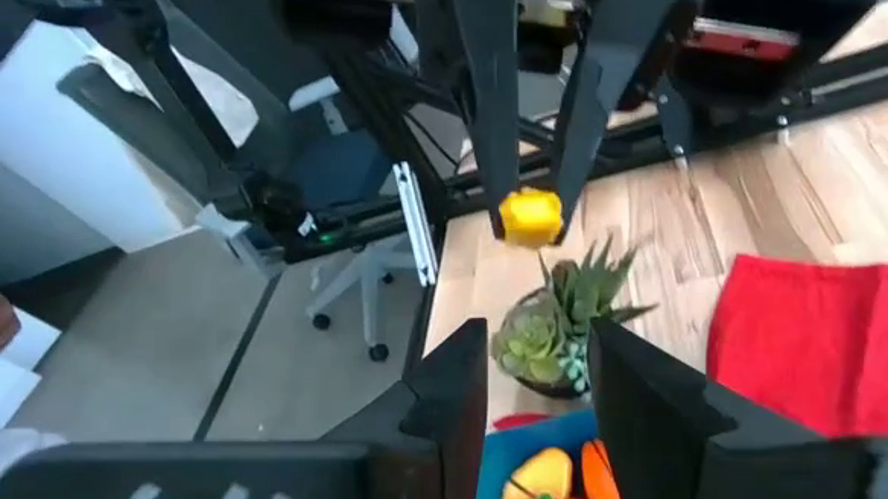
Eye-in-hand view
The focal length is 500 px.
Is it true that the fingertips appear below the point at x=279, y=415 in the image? No.
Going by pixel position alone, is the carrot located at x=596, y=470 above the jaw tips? No.
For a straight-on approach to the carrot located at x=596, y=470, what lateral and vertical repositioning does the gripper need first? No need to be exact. Right 60 mm / down 210 mm.
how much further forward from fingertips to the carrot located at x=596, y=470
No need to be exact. About 176 mm.
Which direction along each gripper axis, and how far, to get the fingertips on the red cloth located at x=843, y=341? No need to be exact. Right 253 mm / down 139 mm / forward 231 mm.
